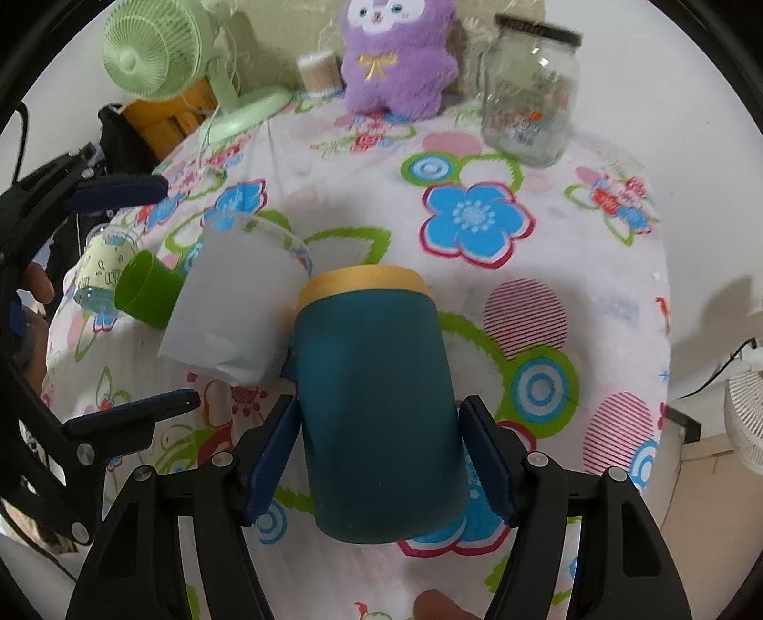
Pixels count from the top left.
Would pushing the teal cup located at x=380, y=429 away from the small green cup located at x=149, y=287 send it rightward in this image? Yes.
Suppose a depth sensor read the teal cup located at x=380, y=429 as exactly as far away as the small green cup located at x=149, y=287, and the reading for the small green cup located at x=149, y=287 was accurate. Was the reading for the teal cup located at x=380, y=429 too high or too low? Too high.
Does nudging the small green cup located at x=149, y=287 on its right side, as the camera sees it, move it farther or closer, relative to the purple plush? Farther.
